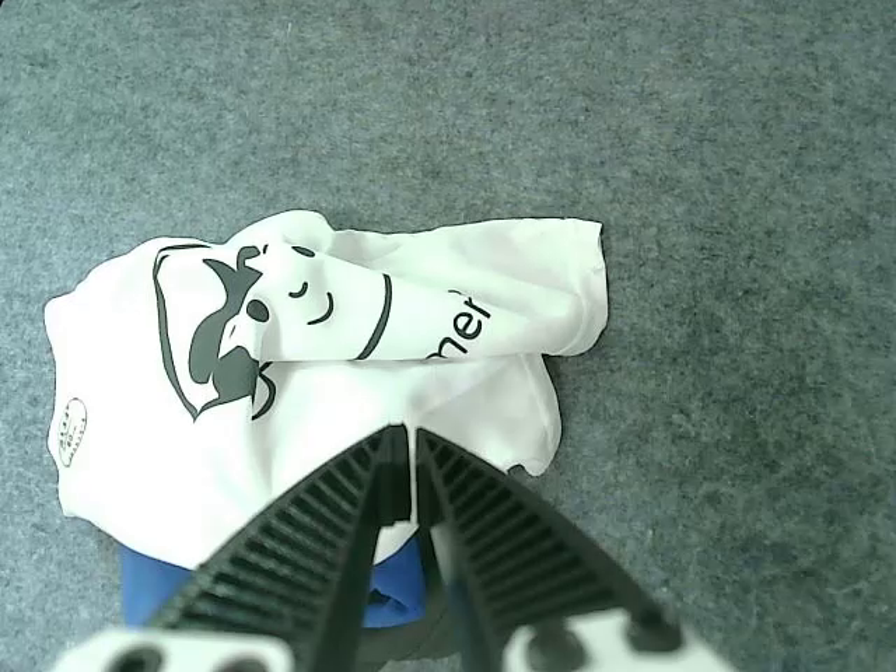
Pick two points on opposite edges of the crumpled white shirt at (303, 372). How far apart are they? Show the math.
True size ≈ 26.2 cm
Edges: (57, 464), (604, 260)
Apparent size = sqrt((604 - 57)^2 + (464 - 260)^2) = 584 px
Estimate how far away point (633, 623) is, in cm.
7.5
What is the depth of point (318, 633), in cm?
7.8
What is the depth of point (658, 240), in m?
0.31
